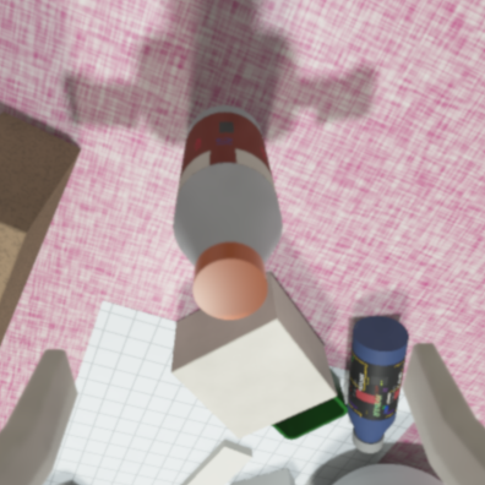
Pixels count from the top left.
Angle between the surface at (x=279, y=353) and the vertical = 90 deg
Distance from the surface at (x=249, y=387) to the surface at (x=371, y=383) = 11 cm
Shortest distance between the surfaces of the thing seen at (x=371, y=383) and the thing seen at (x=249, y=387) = 2 cm
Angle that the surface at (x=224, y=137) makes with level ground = 90 deg
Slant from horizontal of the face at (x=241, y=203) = 68 deg
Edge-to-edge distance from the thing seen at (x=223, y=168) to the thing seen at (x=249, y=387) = 8 cm
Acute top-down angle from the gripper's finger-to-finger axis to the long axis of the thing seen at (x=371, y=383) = 87 deg
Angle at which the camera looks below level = 59 deg
